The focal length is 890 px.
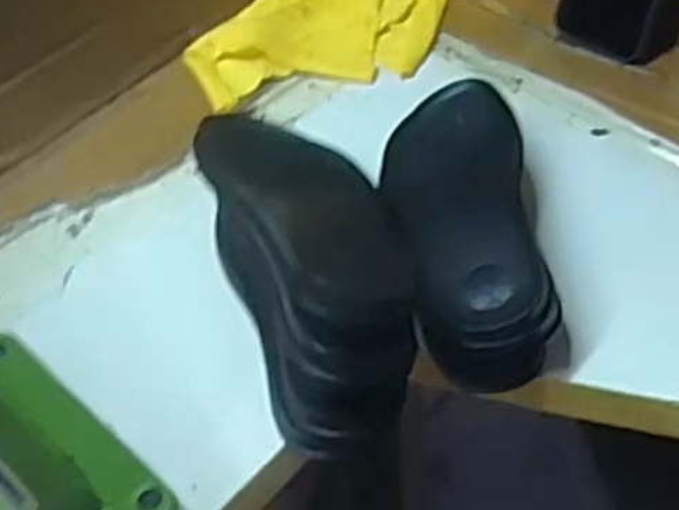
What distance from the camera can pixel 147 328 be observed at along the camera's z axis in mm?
573

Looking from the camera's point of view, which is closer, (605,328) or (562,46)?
(605,328)

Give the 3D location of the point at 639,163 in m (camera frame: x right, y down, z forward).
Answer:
(0.215, -0.066, 0.639)

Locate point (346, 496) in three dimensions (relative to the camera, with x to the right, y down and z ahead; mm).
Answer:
(8, 284, 1054)

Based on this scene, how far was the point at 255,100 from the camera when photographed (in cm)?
71.0

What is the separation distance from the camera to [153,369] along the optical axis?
550 mm

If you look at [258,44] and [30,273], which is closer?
[30,273]

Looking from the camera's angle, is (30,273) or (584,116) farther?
(584,116)

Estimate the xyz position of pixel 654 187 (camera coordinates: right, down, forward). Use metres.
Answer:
(0.220, -0.048, 0.621)

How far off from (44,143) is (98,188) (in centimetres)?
6.5

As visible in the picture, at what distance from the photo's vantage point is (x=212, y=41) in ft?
2.441

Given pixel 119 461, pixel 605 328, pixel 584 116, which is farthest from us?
pixel 584 116

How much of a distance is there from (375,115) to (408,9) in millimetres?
125

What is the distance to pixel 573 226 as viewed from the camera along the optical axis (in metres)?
0.603

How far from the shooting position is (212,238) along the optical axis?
61.6cm

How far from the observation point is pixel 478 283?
499mm

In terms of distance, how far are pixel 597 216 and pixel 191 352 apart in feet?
0.944

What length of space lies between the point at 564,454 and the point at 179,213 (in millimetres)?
818

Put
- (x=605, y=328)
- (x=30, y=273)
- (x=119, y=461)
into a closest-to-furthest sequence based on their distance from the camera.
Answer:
(x=119, y=461) < (x=605, y=328) < (x=30, y=273)

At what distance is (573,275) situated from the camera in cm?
57.8

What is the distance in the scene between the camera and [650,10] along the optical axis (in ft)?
2.214

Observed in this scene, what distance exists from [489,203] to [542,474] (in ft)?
2.700

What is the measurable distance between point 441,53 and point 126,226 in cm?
30.3
